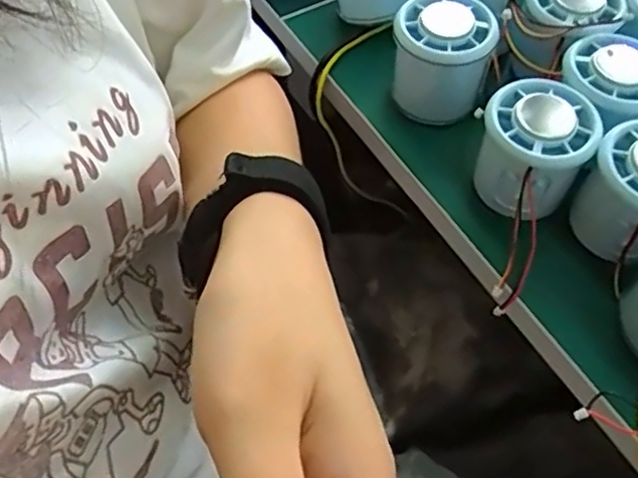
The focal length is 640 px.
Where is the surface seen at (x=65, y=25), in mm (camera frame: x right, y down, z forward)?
(-86, -73, 215)

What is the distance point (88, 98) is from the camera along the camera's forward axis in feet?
0.770

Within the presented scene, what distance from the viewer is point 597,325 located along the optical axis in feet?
1.013

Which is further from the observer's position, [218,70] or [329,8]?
[329,8]

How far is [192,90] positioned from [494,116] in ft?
0.497

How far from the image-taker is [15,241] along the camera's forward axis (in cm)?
21.4

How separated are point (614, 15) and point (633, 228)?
127mm

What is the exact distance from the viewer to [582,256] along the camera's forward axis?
0.330 meters

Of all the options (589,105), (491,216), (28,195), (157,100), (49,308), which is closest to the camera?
(28,195)

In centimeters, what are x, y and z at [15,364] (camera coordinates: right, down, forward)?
(-10.2, 4.2, 22.1)

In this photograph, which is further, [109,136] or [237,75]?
[237,75]

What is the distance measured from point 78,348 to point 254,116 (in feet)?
0.443

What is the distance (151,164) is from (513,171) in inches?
6.80

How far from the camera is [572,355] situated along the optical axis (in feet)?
0.989

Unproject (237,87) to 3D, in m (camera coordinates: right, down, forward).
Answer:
(-0.042, -0.078, 0.322)

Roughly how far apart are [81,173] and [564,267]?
0.777 feet

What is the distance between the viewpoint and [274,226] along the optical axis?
0.212 metres

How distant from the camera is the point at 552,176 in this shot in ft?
0.984

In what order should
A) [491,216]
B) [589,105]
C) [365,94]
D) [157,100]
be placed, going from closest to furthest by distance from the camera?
[157,100] → [589,105] → [491,216] → [365,94]

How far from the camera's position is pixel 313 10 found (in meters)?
0.428

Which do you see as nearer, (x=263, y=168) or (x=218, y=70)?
(x=263, y=168)

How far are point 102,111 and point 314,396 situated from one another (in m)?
0.138

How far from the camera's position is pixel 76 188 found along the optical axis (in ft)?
0.732
